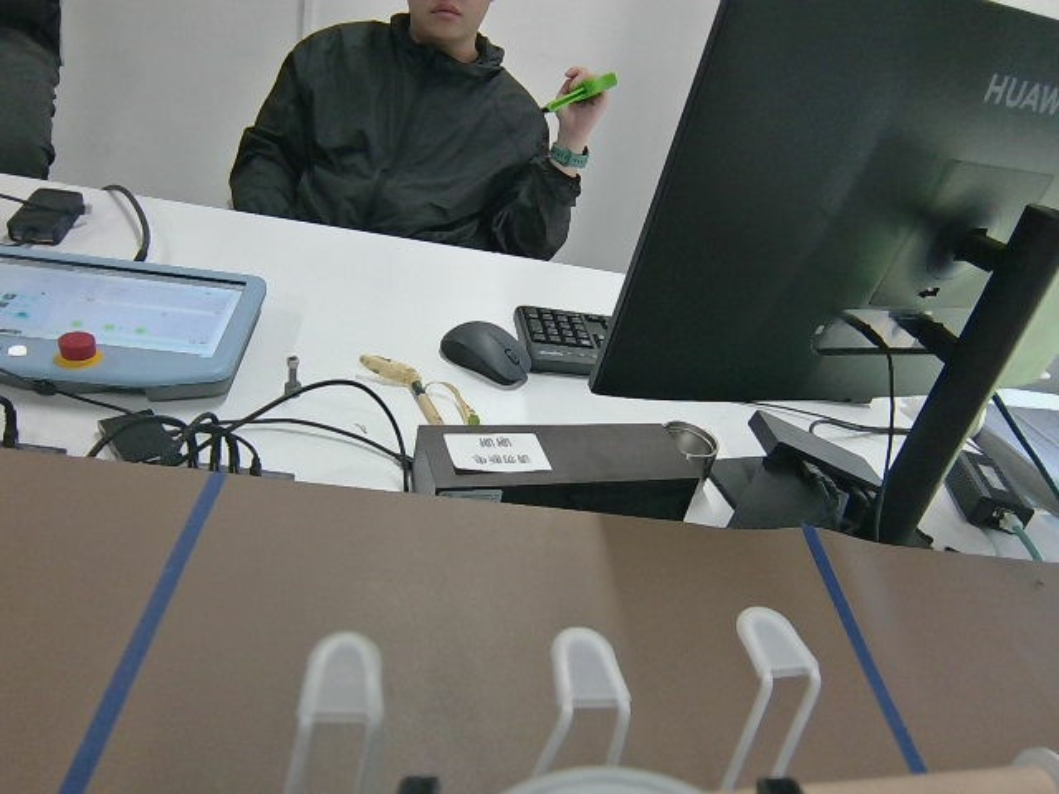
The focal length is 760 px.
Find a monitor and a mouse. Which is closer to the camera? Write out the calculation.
Monitor: pixel (854, 133), depth ~ 50.3 cm
Mouse: pixel (480, 346), depth ~ 83.8 cm
Comparison: 50.3 < 83.8
Answer: monitor
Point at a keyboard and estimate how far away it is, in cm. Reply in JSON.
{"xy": [565, 339], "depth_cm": 91.0}
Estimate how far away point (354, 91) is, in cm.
135.8
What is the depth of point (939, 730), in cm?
42.0
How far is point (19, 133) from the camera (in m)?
1.135
